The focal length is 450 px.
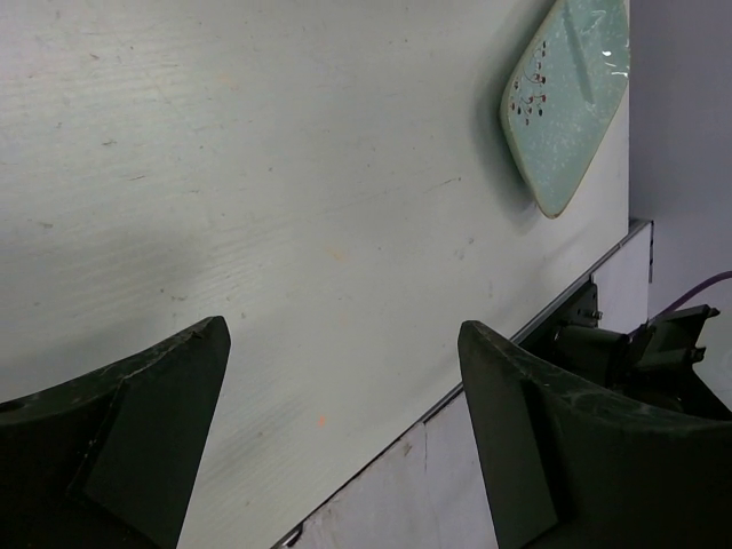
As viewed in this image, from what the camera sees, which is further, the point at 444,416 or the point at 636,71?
the point at 636,71

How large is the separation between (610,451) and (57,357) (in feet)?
0.597

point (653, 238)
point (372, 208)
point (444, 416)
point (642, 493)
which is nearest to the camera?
point (642, 493)

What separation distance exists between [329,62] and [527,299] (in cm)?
28.1

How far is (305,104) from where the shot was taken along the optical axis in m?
0.224

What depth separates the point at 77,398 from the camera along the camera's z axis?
0.081 metres

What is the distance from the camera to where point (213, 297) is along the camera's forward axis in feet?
0.677

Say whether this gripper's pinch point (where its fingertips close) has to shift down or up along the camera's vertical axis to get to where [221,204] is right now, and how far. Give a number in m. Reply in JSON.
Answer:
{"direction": "up", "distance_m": 0.050}

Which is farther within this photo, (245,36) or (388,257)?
(388,257)

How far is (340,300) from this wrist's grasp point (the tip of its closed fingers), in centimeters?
10.9

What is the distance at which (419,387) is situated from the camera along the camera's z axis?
320 millimetres

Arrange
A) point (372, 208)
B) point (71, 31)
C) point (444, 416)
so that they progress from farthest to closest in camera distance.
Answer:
1. point (444, 416)
2. point (372, 208)
3. point (71, 31)

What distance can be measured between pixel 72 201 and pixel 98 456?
121mm

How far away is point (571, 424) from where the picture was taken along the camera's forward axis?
0.233ft

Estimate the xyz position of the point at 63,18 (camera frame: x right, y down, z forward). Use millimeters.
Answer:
(-102, -90, 154)

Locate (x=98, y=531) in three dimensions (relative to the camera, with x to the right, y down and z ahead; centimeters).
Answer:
(-4.7, 4.5, 8.0)

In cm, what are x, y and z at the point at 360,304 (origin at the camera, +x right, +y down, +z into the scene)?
(0.2, 1.6, 27.0)

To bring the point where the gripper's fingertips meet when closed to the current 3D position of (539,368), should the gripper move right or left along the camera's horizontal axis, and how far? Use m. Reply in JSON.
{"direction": "right", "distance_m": 0.045}

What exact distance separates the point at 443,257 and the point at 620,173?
1.110 ft

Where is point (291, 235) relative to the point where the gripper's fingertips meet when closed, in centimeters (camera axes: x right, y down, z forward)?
(-2.9, -3.9, 8.1)

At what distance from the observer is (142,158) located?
0.177m

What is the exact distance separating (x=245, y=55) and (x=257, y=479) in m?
0.210

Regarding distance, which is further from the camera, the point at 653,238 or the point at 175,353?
the point at 653,238

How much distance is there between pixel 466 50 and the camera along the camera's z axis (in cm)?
30.2

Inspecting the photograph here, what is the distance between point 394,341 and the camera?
0.296m

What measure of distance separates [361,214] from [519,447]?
18.5 cm

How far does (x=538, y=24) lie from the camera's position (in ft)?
1.176
